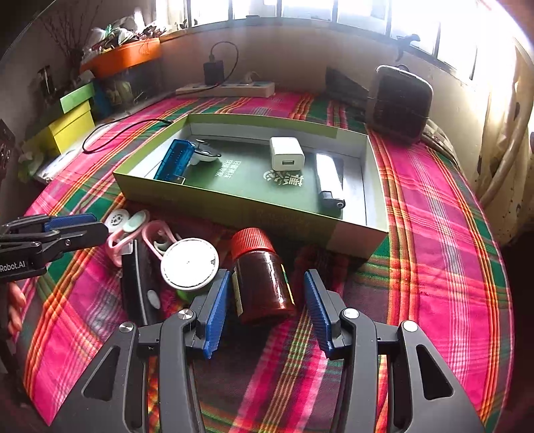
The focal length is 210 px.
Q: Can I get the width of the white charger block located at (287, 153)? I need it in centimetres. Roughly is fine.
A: 3 centimetres.
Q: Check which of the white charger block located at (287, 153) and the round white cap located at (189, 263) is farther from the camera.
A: The white charger block.
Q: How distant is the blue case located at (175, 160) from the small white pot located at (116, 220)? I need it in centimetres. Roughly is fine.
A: 8 centimetres.
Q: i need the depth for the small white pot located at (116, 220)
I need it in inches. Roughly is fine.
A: 6 inches.
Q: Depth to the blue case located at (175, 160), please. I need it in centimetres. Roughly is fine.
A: 18 centimetres.
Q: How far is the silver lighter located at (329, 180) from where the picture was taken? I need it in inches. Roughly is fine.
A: 7 inches.
